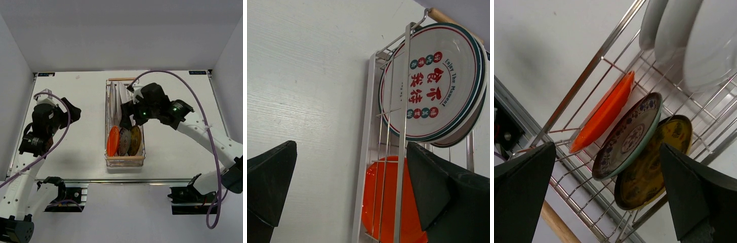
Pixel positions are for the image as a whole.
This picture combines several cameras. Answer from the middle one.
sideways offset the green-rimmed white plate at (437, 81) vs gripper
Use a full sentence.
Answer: Centering the tool tip on the green-rimmed white plate at (437, 81) calls for a sideways translation of 13.6 centimeters right.
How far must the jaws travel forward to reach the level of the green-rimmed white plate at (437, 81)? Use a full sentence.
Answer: Depth-wise, along the approach, the green-rimmed white plate at (437, 81) lies in front of the fingers by 18.1 centimeters.
